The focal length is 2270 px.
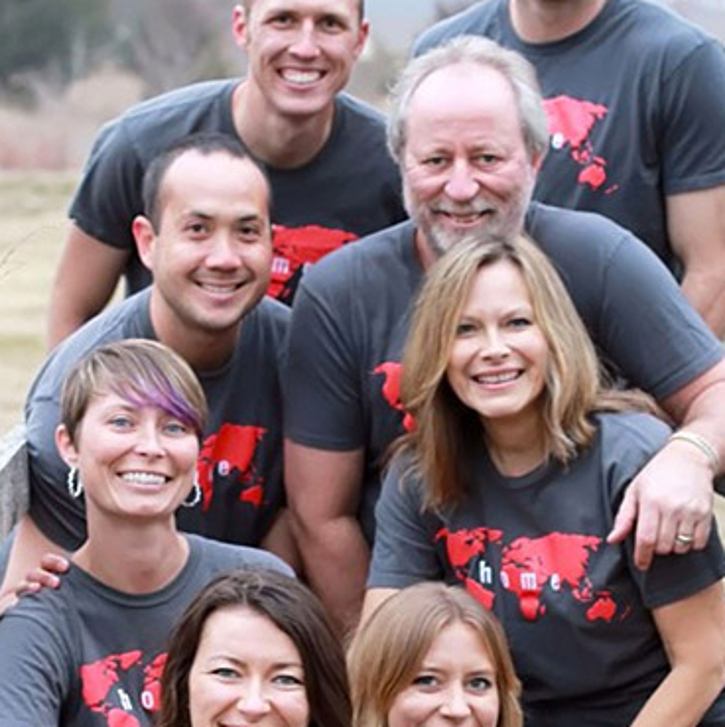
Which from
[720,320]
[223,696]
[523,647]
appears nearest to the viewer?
[223,696]

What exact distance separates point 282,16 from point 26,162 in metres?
26.8

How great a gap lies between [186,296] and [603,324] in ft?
2.27

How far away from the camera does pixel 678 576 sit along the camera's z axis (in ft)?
11.2

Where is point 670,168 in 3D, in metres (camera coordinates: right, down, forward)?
(0.60, -0.38, 4.43)

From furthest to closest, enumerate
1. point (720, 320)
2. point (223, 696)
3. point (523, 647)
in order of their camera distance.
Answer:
point (720, 320) > point (523, 647) > point (223, 696)

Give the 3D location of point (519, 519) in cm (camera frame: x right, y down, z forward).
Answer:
(24, 24, 349)

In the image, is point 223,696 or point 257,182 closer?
point 223,696

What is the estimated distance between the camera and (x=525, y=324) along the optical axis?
11.5ft

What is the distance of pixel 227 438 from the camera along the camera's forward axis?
12.8 feet

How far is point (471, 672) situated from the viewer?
10.5 ft

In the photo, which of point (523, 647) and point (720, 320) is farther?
point (720, 320)

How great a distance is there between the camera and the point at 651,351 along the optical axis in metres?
3.72

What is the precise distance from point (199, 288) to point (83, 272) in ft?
3.03

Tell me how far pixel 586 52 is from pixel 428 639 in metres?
1.63

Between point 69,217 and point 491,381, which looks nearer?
point 491,381

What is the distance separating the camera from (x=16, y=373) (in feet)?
53.2

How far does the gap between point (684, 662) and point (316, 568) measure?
0.75 metres

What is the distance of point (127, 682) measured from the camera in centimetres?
338

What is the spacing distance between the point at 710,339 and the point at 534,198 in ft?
2.38

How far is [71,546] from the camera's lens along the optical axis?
383 cm

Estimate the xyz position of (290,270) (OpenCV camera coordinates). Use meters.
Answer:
(-0.14, -0.18, 4.34)

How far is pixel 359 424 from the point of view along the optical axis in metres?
3.86
